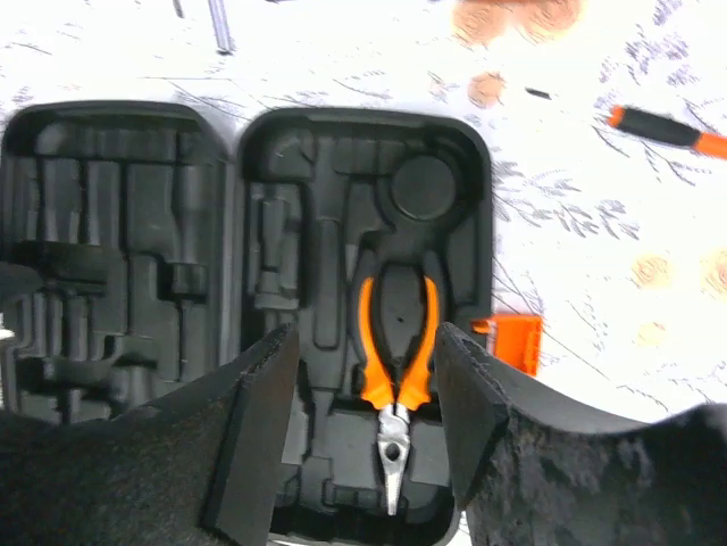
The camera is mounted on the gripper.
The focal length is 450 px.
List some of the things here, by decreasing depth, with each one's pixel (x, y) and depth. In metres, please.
1. black plastic tool case: [161, 255], 0.275 m
2. gray metal rod: [225, 46], 0.274 m
3. orange plastic part: [517, 338], 0.265 m
4. orange-handled pliers: [393, 437], 0.263 m
5. orange plastic part: [377, 389], 0.259 m
6. orange plastic part: [414, 393], 0.255 m
7. orange plastic part: [618, 113], 0.241 m
8. orange and black screwdriver: [662, 130], 0.239 m

